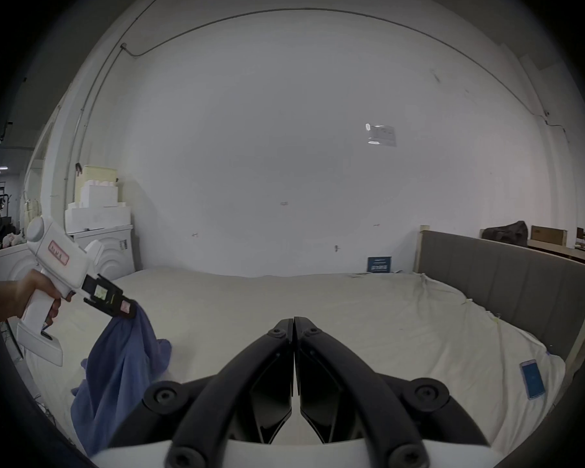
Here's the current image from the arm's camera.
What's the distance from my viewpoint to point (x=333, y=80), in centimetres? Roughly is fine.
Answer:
105 centimetres.
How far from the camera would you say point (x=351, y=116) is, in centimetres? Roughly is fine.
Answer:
108 centimetres.
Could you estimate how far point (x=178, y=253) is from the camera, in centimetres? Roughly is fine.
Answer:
124 centimetres.
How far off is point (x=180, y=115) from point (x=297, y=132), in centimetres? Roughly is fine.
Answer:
100 centimetres.
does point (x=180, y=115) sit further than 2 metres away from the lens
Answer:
No.
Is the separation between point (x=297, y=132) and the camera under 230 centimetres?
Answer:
Yes.
